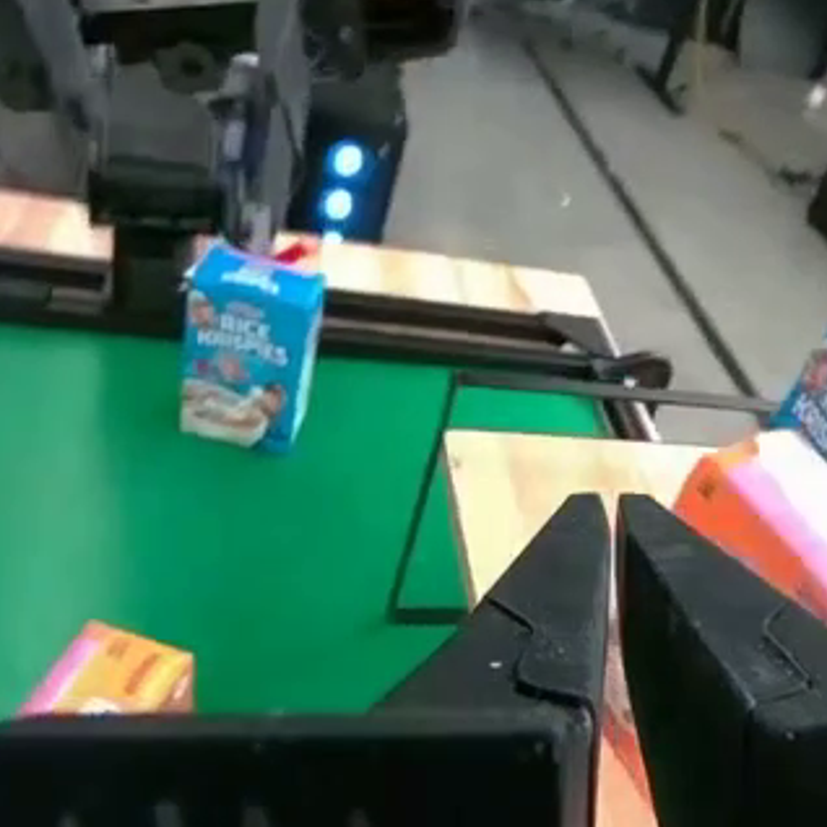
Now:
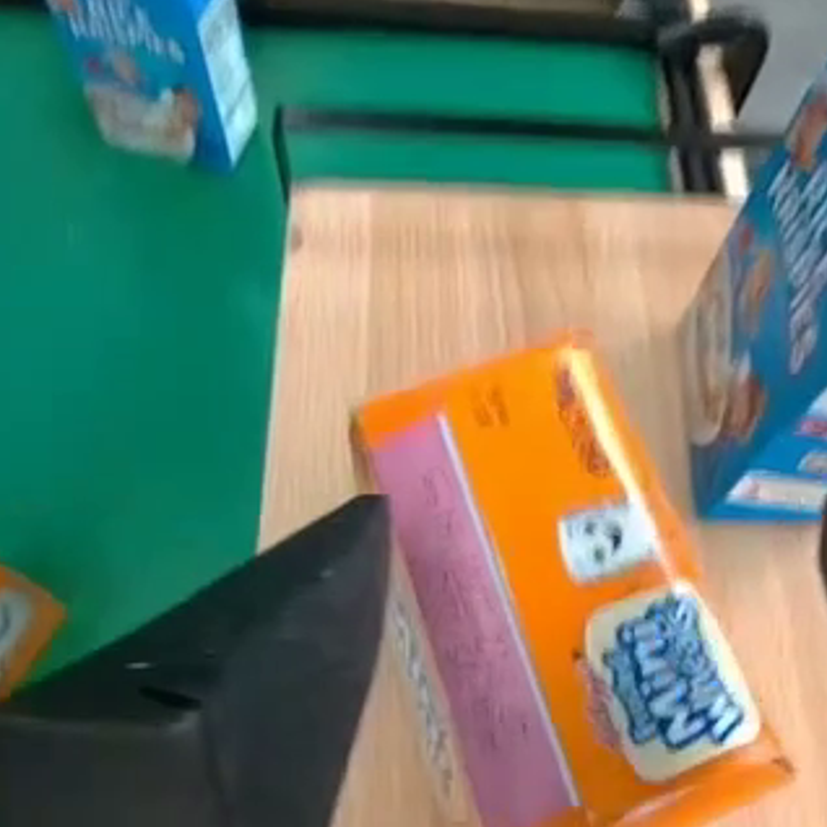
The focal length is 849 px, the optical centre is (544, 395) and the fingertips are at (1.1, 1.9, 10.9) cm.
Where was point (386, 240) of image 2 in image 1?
[514, 462]
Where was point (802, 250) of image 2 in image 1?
out of view
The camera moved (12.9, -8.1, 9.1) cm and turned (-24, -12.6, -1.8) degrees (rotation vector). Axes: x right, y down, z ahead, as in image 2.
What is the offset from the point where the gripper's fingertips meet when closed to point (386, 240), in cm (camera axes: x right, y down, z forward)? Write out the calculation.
Match in image 1: (514, 462)
Lens distortion: small
With the camera's turn undone = (514, 462) rotated by (24, 12.6, 1.8) degrees = (713, 93)
Disparity in x = 713 - 386 = 327 px
Pixels from centre = 713 - 544 = 169 px
Depth = (focal length * move right - pixels from centre * move ahead) / disparity = (849 * 12.9 - 169 * 9.1) / 327 = (10952.1 - 1537.9) / 327 = 9414.2 / 327 = 28.8 cm
Right of the camera = (x - centre x) * depth / focal length = (386 - 544) * 28.8 / 849 = -5.4 cm
Down from the camera = (y - centre y) * depth / focal length = (240 - 395) * 28.8 / 849 = -5.3 cm
Offset = (right, down, depth) - fingertips = (-5.4, -5.3, 28.8) - (1.1, 1.9, 10.9) = (-6.5, -7.2, 17.9) cm
Would the fingertips close on that exact spot? no
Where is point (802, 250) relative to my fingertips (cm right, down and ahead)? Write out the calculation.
Match in image 1: out of view, so can't triangulate
Depth ≈ 19.5 cm
Right of the camera = (x - centre x) * depth / focal length = (802 - 544) * 19.5 / 849 = 5.9 cm
Down from the camera = (y - centre y) * depth / focal length = (250 - 395) * 19.5 / 849 = -3.3 cm
Offset = (right, down, depth) - fingertips = (5.9, -3.3, 19.5) - (1.1, 1.9, 10.9) = (4.8, -5.2, 8.6) cm
Would the fingertips close on that exact spot? no
